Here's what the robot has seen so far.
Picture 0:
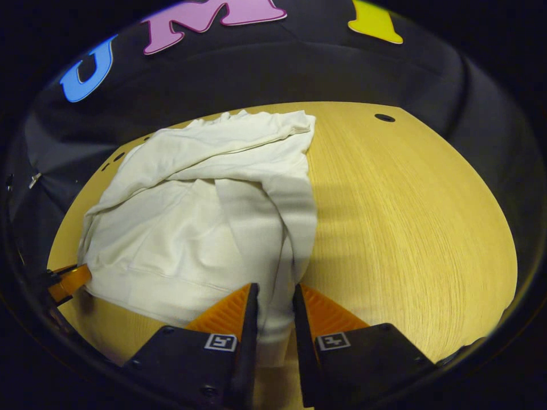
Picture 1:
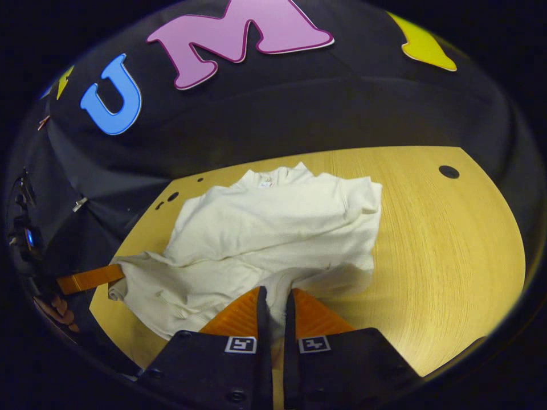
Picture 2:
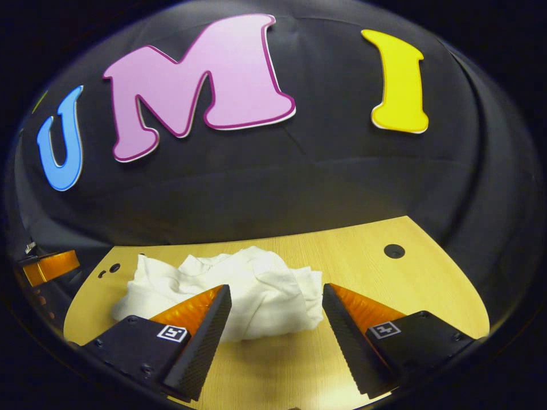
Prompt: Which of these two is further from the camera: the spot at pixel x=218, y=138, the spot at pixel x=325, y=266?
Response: the spot at pixel x=325, y=266

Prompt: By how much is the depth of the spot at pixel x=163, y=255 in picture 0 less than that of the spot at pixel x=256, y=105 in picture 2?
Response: 8.1 cm

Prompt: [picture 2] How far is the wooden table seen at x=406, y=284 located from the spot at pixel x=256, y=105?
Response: 47.3 cm

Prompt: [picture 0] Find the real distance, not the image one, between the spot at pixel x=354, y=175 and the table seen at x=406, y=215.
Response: 9.5 cm

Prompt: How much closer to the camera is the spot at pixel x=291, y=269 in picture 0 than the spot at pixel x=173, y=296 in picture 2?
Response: 11.3 cm

